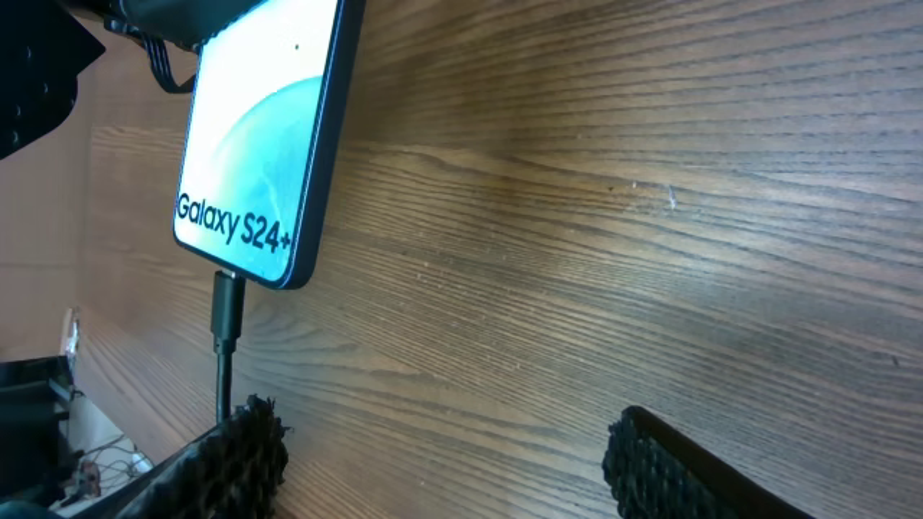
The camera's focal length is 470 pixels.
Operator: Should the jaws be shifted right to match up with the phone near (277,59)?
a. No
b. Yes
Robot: a
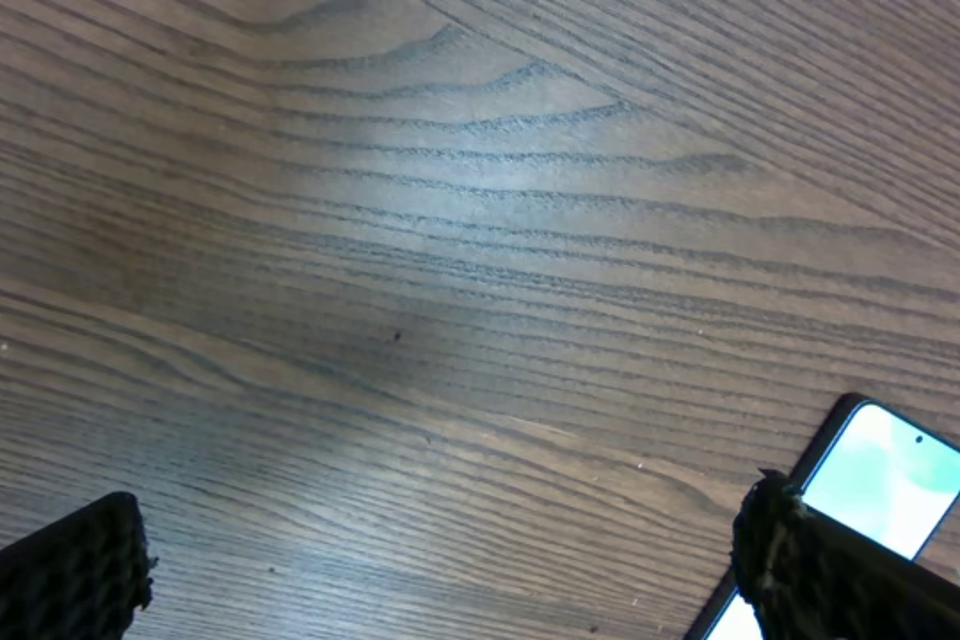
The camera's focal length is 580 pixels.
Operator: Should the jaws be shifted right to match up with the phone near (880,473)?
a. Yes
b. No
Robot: a
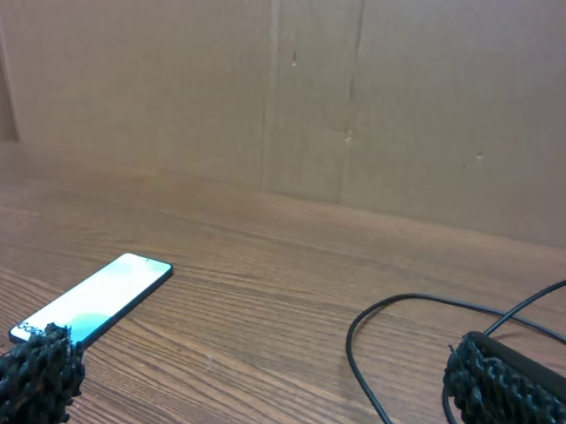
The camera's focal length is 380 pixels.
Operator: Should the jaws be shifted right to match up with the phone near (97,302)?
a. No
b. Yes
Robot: a
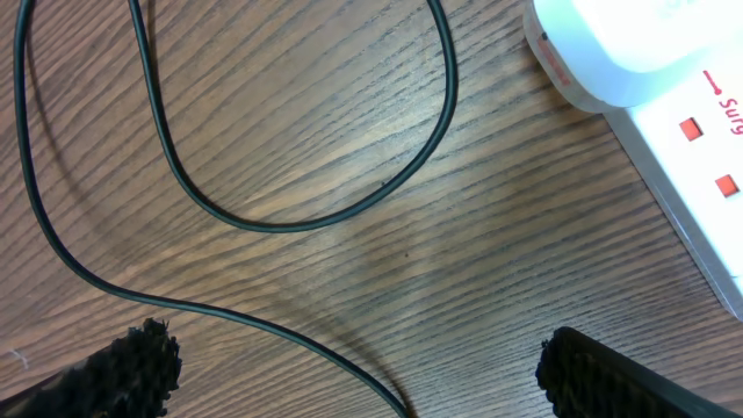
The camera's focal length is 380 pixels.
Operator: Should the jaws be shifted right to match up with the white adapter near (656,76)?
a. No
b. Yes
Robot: b
